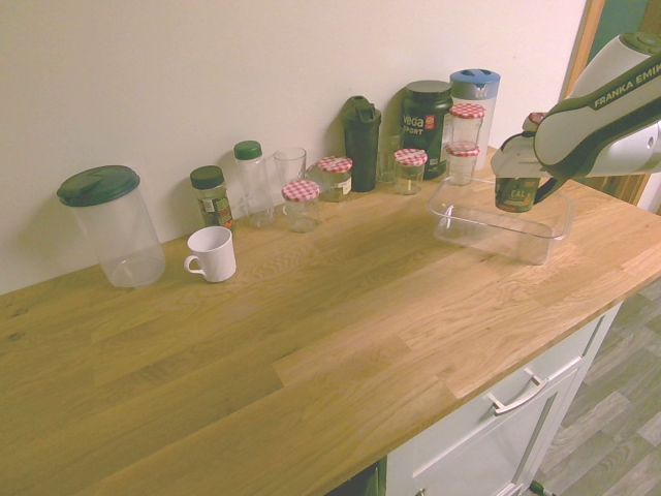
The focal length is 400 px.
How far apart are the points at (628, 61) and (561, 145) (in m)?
0.14
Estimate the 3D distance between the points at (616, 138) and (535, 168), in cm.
24.6
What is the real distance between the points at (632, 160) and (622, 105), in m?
0.10
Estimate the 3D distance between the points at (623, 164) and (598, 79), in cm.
12.6
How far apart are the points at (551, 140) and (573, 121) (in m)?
0.03
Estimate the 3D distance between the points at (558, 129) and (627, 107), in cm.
8.2
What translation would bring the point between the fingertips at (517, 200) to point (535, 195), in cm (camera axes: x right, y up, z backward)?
3.3, 1.0, 0.4
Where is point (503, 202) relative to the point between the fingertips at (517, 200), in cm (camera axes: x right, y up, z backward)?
-3.7, -0.4, 2.0
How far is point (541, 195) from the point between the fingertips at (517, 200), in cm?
4.3
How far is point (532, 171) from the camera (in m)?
0.69
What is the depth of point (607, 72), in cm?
52.1
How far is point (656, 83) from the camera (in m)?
0.39
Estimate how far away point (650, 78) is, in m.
0.39
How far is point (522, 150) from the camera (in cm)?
64.5
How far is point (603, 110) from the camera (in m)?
0.44
